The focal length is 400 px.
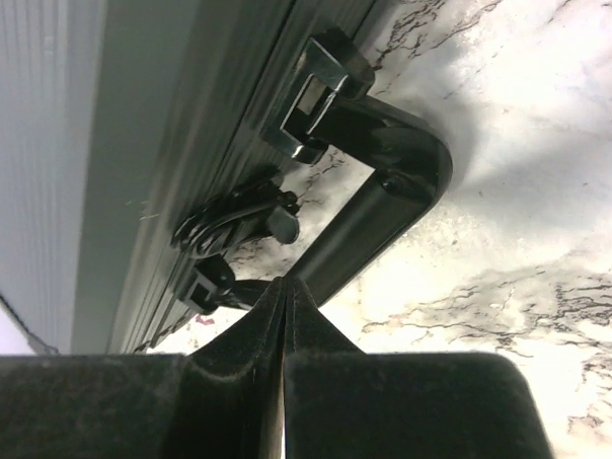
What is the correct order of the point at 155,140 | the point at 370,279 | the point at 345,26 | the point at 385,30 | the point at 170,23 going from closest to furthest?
the point at 170,23 < the point at 155,140 < the point at 345,26 < the point at 385,30 < the point at 370,279

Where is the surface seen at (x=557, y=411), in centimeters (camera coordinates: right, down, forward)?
(10.9, 7.9, 16.9)

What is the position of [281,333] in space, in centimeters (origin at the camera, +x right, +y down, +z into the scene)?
(-0.6, 2.5, 9.3)

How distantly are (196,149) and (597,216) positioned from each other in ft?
0.420

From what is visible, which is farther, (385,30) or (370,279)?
(370,279)

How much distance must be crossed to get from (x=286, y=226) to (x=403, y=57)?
0.261 feet

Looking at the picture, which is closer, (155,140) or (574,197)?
(155,140)

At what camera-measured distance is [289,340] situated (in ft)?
0.284

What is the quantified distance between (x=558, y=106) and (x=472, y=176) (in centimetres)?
3.5

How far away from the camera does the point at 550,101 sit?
0.402ft

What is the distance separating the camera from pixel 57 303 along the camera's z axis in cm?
16.4

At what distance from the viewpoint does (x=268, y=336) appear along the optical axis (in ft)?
0.289

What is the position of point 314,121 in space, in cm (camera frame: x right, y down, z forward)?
(0.3, -3.3, 12.0)

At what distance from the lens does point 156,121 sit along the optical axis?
8.8 cm

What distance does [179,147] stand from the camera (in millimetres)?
100

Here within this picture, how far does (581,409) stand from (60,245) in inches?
8.27

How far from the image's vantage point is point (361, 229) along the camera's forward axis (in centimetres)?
15.7

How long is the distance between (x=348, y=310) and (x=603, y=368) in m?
0.113

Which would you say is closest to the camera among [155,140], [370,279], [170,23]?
[170,23]

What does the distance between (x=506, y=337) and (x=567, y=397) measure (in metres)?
0.035

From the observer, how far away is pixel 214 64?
0.280 ft

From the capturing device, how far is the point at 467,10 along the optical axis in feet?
0.408
